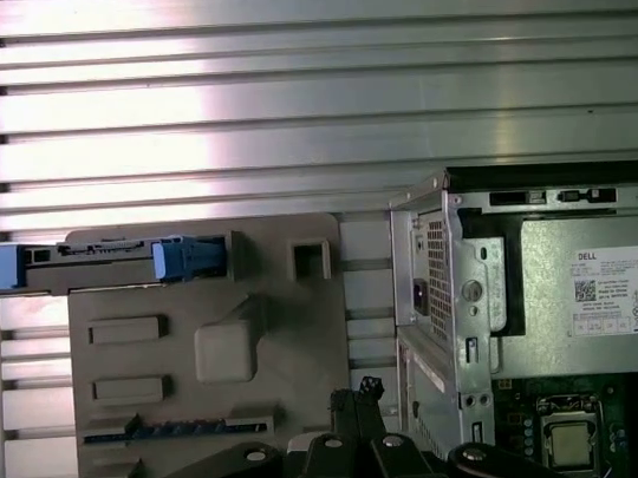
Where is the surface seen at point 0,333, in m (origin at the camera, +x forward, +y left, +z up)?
(0.380, 0.258, -0.076)

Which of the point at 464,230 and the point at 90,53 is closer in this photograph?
the point at 464,230

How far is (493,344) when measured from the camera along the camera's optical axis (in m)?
0.221

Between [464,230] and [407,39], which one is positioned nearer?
[464,230]

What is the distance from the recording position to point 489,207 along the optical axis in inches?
8.41

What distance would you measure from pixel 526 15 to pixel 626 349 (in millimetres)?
292

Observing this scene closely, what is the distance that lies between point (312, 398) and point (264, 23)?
1.012 feet

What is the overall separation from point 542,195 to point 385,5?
0.248m

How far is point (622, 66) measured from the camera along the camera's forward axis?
0.384m

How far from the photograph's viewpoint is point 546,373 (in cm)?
22.3

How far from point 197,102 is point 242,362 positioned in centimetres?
23.5

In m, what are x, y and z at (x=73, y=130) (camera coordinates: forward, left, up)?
(0.381, 0.201, 0.089)

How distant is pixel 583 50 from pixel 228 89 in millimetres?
300

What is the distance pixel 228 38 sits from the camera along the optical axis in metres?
0.381

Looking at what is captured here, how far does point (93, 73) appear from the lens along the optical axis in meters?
0.381

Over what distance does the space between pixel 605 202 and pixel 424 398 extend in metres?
0.149

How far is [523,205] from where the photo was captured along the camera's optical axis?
0.214 metres

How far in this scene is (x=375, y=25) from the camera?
15.05 inches

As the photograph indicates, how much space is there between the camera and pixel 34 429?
37.9cm

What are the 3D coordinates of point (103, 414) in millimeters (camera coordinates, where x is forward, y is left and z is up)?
(369, 169, -138)
